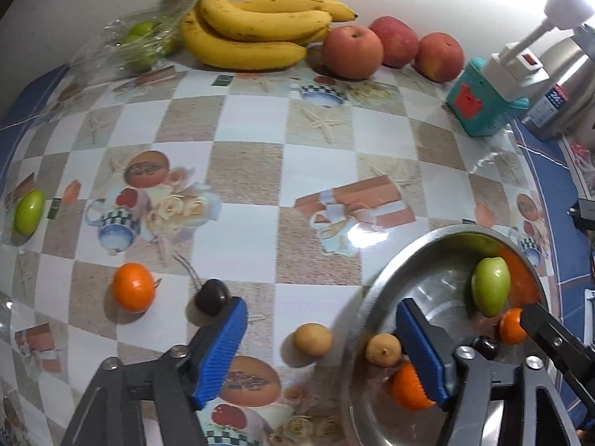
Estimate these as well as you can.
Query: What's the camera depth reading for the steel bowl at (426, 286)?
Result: Close to 0.203 m.
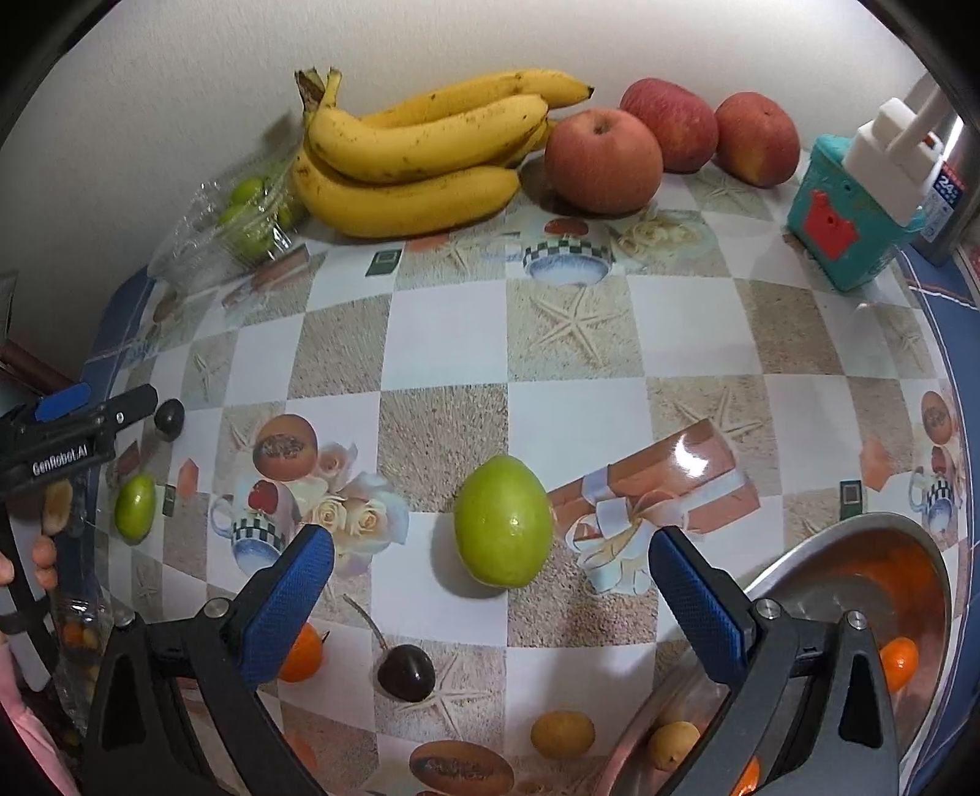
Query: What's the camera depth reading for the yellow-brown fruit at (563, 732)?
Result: Close to 0.111 m.
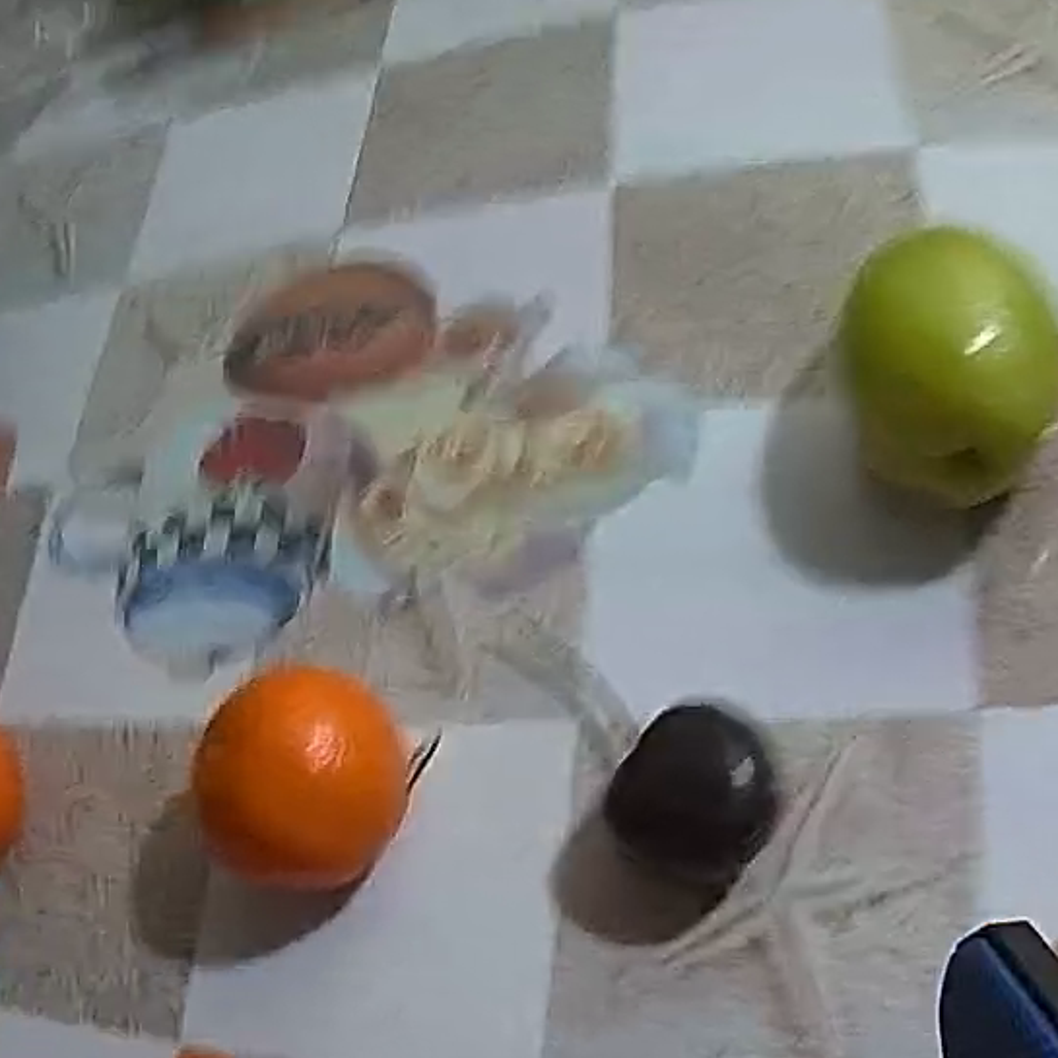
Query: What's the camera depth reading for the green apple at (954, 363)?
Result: Close to 0.166 m.
